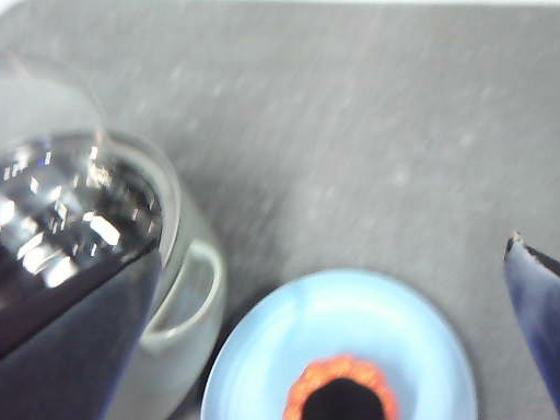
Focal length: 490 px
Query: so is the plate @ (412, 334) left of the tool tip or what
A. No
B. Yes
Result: A.
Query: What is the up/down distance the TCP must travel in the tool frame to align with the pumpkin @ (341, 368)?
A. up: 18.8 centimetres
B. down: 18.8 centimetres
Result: B.
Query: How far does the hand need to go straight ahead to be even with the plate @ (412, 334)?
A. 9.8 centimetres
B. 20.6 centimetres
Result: B.
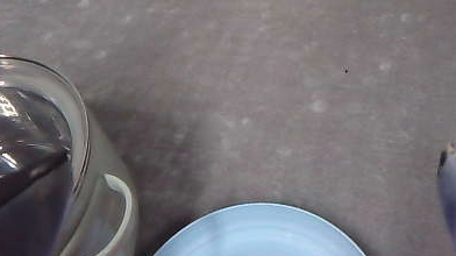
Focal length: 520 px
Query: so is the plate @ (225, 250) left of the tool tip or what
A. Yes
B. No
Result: A.
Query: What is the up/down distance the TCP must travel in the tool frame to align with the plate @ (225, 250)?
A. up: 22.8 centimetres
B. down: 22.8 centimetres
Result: B.
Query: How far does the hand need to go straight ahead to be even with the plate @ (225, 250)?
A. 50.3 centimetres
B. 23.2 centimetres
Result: B.
